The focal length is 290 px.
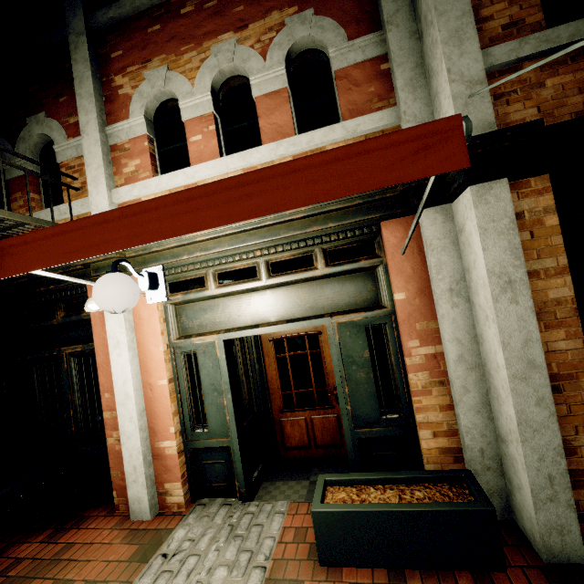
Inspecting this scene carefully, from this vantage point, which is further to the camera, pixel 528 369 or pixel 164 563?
pixel 164 563

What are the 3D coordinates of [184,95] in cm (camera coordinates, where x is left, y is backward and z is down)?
(138, -377, -254)

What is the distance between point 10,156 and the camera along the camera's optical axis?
14.4ft

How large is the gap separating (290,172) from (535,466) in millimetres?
2945

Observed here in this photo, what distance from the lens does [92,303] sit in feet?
11.1

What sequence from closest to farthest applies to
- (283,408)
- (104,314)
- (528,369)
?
(528,369) < (104,314) < (283,408)

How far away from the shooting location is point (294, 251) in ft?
11.7

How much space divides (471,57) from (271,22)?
2425 millimetres

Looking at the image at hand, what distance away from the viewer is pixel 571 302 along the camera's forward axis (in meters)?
2.45

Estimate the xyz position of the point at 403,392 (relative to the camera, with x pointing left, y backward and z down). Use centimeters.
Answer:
(-127, -331, 114)

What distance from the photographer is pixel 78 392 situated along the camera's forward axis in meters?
4.30

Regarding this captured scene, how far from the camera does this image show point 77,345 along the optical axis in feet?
14.0

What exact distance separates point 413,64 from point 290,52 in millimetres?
1480

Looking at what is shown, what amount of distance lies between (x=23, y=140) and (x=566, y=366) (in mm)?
7184

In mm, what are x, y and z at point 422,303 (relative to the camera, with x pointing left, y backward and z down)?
(-1390, -3121, 122)

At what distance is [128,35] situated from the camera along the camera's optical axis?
3.99 m

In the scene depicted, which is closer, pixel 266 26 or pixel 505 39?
pixel 505 39

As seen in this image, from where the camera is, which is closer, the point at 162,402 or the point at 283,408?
the point at 162,402

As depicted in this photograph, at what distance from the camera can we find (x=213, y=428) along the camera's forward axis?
382 centimetres

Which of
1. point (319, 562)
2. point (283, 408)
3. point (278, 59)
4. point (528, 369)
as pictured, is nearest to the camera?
point (528, 369)

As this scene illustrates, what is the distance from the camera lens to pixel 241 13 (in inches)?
143

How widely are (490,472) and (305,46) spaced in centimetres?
510

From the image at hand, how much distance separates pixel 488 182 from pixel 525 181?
0.38 m
